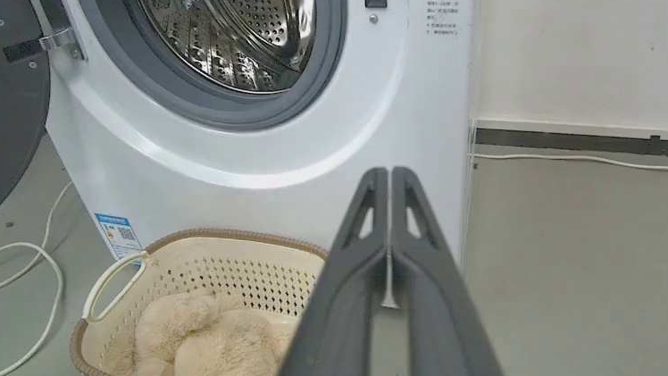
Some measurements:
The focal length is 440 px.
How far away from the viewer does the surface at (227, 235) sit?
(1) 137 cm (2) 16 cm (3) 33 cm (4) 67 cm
(4)
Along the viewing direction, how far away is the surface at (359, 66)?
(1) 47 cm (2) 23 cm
(1)
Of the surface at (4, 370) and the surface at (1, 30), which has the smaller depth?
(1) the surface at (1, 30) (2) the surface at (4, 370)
(1)
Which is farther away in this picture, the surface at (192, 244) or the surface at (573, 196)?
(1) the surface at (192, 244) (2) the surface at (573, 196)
(2)
